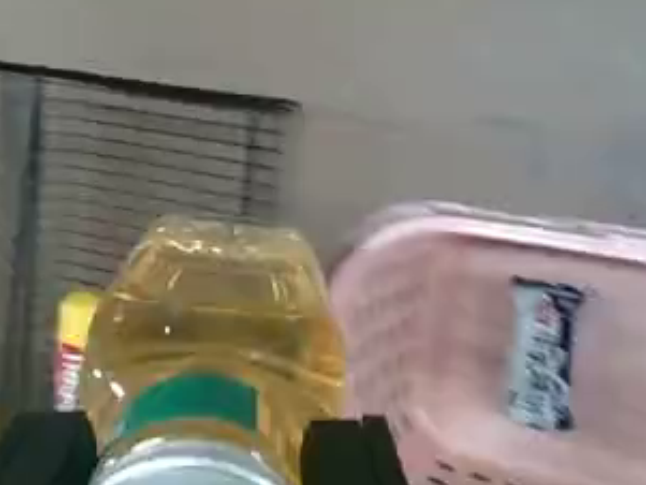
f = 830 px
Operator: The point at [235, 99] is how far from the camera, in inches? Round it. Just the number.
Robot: 23
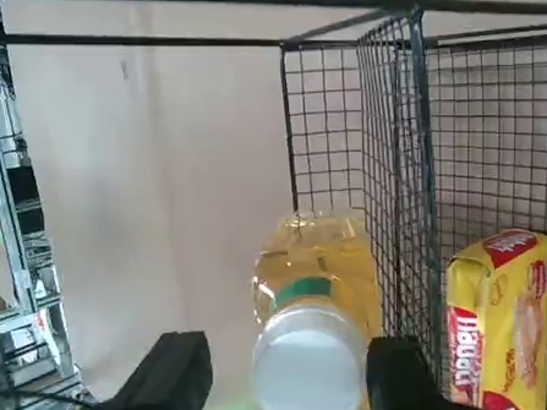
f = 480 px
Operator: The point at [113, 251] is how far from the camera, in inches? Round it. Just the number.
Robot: 42
